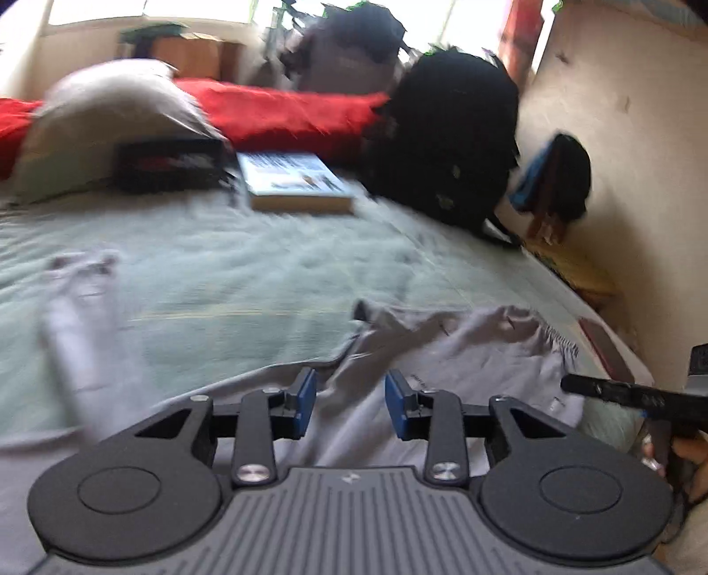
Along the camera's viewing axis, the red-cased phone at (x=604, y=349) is 45.4 cm out.
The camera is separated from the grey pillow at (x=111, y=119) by 41.1 cm.
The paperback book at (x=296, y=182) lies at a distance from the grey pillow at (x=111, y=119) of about 38.3 cm.
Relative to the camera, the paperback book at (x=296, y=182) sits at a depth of 56.6 cm.
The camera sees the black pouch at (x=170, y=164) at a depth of 46.6 cm.
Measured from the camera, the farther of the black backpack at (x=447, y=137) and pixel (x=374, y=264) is the black backpack at (x=447, y=137).
